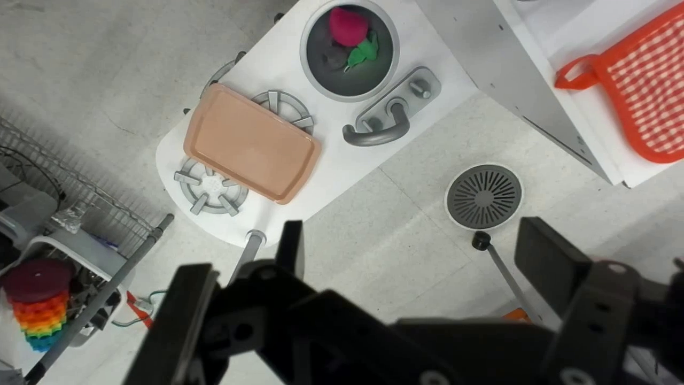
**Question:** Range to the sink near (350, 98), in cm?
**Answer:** Maybe 66.8 cm.

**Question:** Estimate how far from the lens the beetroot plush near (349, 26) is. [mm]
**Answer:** The depth is 621 mm.

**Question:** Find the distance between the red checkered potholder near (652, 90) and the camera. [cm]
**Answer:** Estimated at 27.5 cm.

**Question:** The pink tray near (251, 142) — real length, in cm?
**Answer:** It measures roughly 22.8 cm.

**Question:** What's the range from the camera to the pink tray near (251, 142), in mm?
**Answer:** The pink tray near (251, 142) sits about 688 mm away.

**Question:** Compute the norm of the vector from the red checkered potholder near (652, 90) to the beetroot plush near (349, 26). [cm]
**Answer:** My estimate is 44.5 cm.

